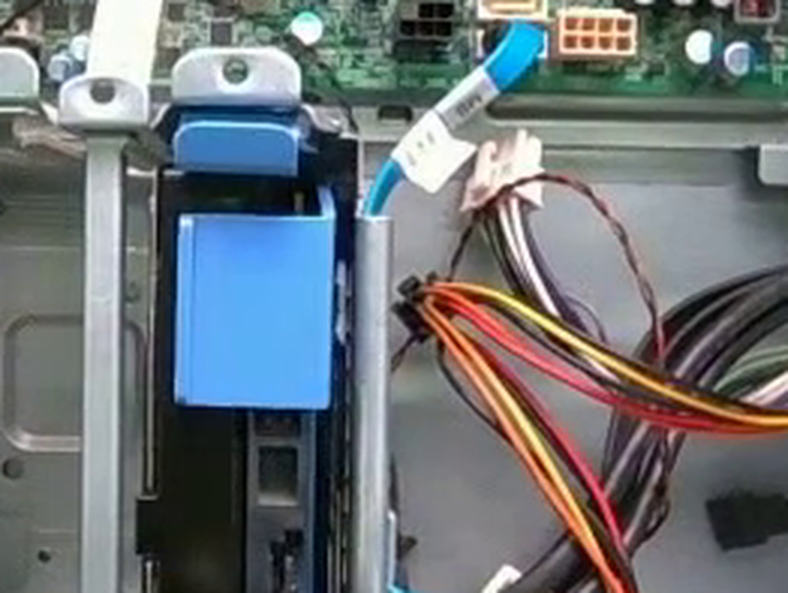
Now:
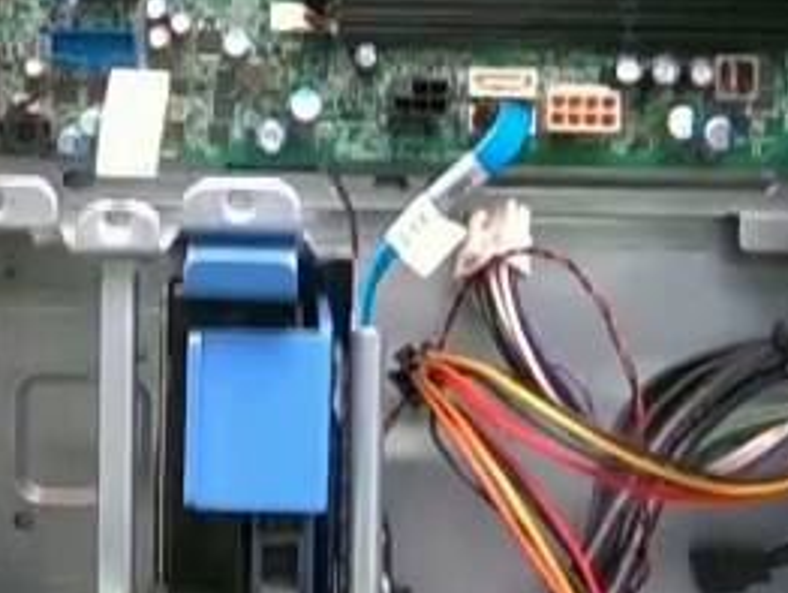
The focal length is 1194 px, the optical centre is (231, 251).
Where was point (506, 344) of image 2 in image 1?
[517, 278]
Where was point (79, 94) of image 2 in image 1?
[70, 20]
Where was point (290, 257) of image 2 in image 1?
[289, 131]
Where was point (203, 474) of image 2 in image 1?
[194, 368]
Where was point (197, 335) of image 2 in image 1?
[188, 218]
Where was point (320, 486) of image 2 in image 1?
[322, 383]
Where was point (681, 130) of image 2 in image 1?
[699, 55]
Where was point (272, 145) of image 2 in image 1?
hidden
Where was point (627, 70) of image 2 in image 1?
out of view
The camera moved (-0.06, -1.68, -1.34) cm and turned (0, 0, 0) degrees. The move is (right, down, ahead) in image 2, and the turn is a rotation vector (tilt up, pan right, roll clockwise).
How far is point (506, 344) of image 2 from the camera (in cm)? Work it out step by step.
In image 1: (517, 278)
Lens distortion: small
With the camera's turn undone = (517, 278) rotated by (0, 0, 0) degrees = (517, 278)
Parallax in y = 278 - 344 = -66 px
Pixels from centre = 278 - 251 = 27 px
Depth = (focal length * move down - pixels from centre * move ahead) / parallax = (1194 * (-1.68) - 27 * (-1.34)) / (-66) = (-2005.92 - (-36.18)) / (-66) = -1969.74 / (-66) = 29.8 cm
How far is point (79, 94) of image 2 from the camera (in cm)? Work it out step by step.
In image 1: (70, 20)
Lens distortion: small
With the camera's turn undone = (70, 20) rotated by (0, 0, 0) degrees = (70, 20)
Parallax in y = 20 - 94 = -74 px
Pixels from centre = 20 - 251 = -231 px
Depth = (focal length * move down - pixels from centre * move ahead) / parallax = (1194 * (-1.68) - (-231) * (-1.34)) / (-74) = (-2005.92 - 309.54) / (-74) = -2315.46 / (-74) = 31.3 cm
